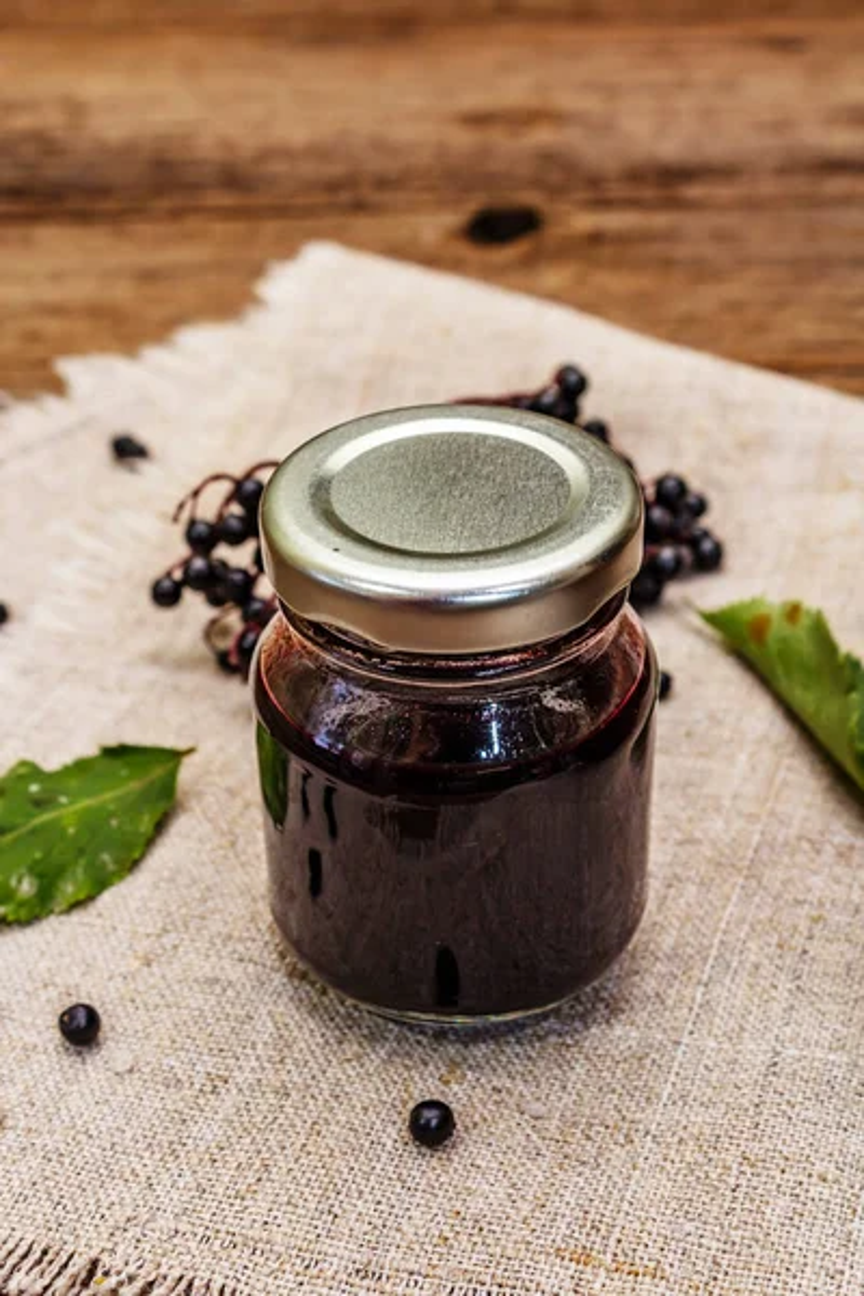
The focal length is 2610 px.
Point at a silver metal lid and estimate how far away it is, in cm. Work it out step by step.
Pixel: (452, 528)
Opposite edges: (262, 532), (638, 523)
Span in the image = √((638 - 262)² + (532 - 523)²) = 376 px
Physical span ≈ 5.3 cm
Distance from the camera = focal length · physical span / span in the image = 2610 · 5.3 / 376 = 36.8 cm
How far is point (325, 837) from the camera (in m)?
0.387
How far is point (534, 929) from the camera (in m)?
0.390
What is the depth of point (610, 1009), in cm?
41.1
